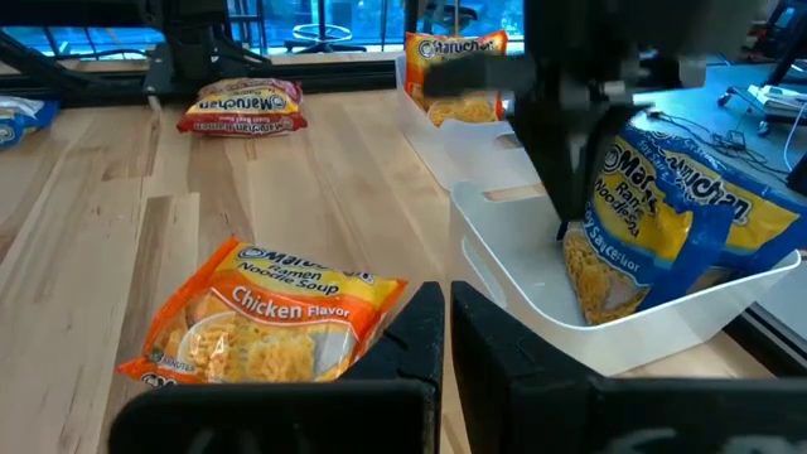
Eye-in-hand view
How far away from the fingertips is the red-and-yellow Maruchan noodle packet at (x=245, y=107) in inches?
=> approximately 16.9 inches
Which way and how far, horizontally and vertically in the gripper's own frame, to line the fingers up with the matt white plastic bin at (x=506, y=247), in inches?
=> right 2.7 inches, down 3.2 inches
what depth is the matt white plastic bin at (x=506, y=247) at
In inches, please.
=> approximately 13.6 inches
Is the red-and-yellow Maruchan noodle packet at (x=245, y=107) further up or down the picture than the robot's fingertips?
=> up
